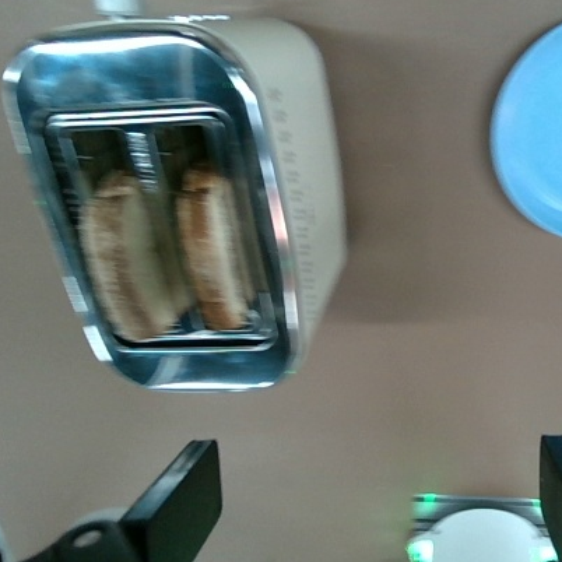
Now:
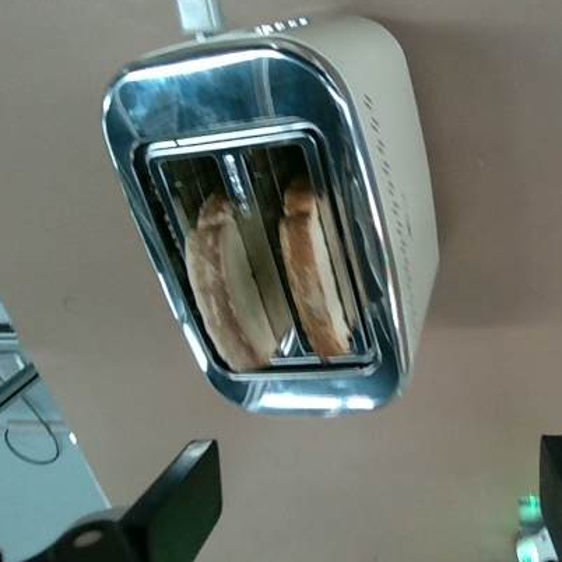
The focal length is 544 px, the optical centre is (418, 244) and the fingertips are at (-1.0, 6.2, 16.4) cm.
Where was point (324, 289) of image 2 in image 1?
[220, 262]
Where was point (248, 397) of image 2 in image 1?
[140, 372]
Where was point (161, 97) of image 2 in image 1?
[71, 70]
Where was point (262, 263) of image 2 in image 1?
[165, 239]
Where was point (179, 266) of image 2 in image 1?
[77, 235]
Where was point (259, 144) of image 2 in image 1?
[164, 123]
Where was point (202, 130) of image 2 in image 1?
[109, 105]
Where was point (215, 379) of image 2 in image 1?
[110, 353]
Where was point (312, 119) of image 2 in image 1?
[219, 104]
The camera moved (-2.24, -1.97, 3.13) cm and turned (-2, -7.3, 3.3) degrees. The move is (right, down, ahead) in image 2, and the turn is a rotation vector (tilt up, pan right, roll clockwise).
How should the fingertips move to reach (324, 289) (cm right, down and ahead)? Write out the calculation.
In image 1: (220, 262)
Lens distortion: small
Corrected for the turn = (220, 262) rotated by (2, 7.3, -3.3) degrees = (296, 252)
Disparity in y = 252 - 289 = -37 px
Pixels from centre = 252 - 244 = 8 px
Depth = (focal length * move down - pixels from centre * move ahead) / disparity = (544 * (-1.97) - 8 * 3.13) / (-37) = (-1071.68 - 25.04) / (-37) = -1096.72 / (-37) = 29.6 cm
Right of the camera = (x - centre x) * depth / focal length = (324 - 418) * 29.6 / 544 = -5.1 cm
Down from the camera = (y - centre y) * depth / focal length = (289 - 244) * 29.6 / 544 = 2.4 cm
From the fingertips = (right, down, depth) - fingertips = (-5.1, 2.4, 29.6) - (-1.0, 6.2, 16.4) = (-4.1, -3.8, 13.2) cm
Is that point where the fingertips would close? no
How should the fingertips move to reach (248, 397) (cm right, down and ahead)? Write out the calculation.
In image 1: (140, 372)
Lens distortion: small
Corrected for the turn = (140, 372) rotated by (2, 7.3, -3.3) degrees = (231, 359)
Disparity in y = 359 - 397 = -38 px
Pixels from centre = 359 - 244 = 115 px
Depth = (focal length * move down - pixels from centre * move ahead) / disparity = (544 * (-1.97) - 115 * 3.13) / (-38) = (-1071.68 - 359.95) / (-38) = -1431.63 / (-38) = 37.7 cm
Right of the camera = (x - centre x) * depth / focal length = (248 - 418) * 37.7 / 544 = -11.8 cm
Down from the camera = (y - centre y) * depth / focal length = (397 - 244) * 37.7 / 544 = 10.6 cm
From the fingertips = (right, down, depth) - fingertips = (-11.8, 10.6, 37.7) - (-1.0, 6.2, 16.4) = (-10.8, 4.4, 21.3) cm
Is that point where the fingertips would close? no
